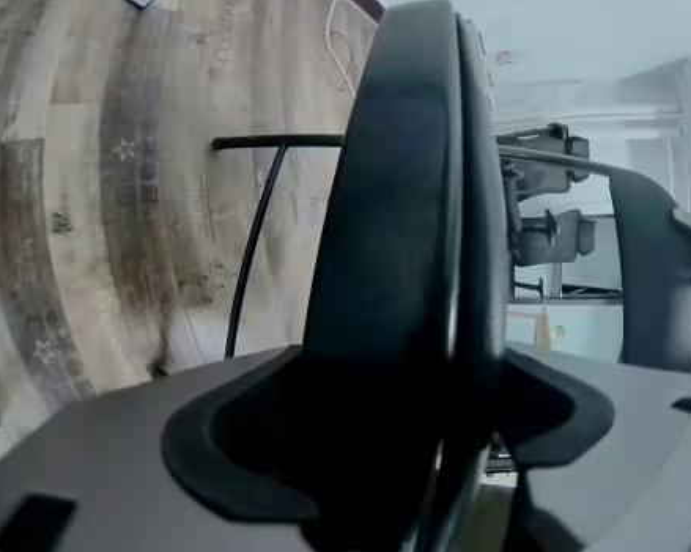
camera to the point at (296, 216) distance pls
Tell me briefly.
About 23.9 in.
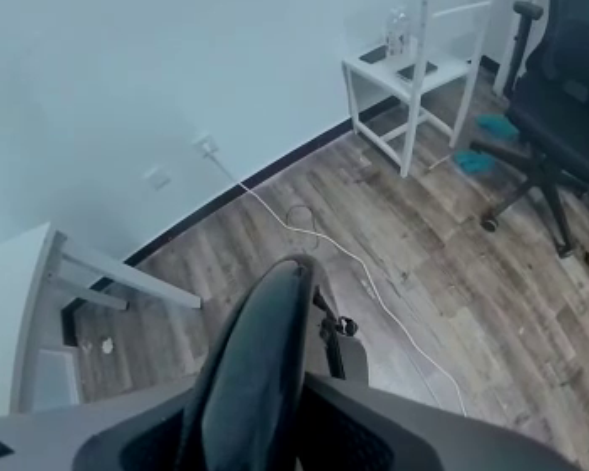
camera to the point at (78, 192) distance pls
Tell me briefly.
About 33.2 in.
